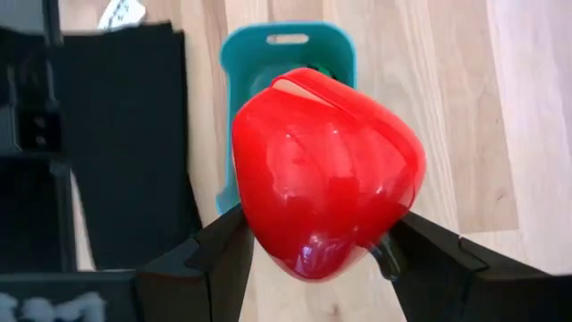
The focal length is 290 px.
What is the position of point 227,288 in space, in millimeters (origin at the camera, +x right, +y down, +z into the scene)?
(-15, 31, 70)

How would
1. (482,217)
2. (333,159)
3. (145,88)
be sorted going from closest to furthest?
(333,159) → (482,217) → (145,88)

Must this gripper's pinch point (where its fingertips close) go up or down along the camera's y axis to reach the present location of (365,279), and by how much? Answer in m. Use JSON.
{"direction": "down", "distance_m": 0.087}

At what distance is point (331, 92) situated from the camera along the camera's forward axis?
0.273 ft

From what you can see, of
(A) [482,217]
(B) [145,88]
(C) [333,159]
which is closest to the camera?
(C) [333,159]

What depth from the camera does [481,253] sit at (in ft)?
0.208

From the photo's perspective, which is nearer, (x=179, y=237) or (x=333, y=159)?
(x=333, y=159)

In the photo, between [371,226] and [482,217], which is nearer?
[371,226]

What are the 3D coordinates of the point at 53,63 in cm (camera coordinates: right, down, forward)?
(-22.9, -9.6, 27.9)

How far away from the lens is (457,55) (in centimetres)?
25.2

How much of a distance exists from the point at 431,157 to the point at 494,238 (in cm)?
8.6

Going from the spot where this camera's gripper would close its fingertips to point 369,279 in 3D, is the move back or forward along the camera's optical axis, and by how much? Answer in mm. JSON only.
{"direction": "forward", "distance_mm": 148}

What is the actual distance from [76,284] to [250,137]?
54 mm

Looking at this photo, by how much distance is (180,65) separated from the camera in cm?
27.7

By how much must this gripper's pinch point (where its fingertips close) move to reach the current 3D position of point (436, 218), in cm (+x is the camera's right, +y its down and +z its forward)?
(12.0, 3.1, 14.2)

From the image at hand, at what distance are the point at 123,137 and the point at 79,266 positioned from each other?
0.144 meters

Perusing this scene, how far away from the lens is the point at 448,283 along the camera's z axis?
0.063 m

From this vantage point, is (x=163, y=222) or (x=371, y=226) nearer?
(x=371, y=226)

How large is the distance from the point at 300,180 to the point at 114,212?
270 mm

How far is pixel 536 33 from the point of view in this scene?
9.61 inches

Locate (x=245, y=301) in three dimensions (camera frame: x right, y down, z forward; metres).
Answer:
(-0.040, 0.132, 0.271)

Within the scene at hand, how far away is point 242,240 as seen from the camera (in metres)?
0.082

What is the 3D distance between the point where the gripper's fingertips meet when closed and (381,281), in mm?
186

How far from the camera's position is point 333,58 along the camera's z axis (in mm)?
228

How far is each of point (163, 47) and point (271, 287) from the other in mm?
251

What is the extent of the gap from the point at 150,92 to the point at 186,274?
265 millimetres

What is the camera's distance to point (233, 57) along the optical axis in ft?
0.762
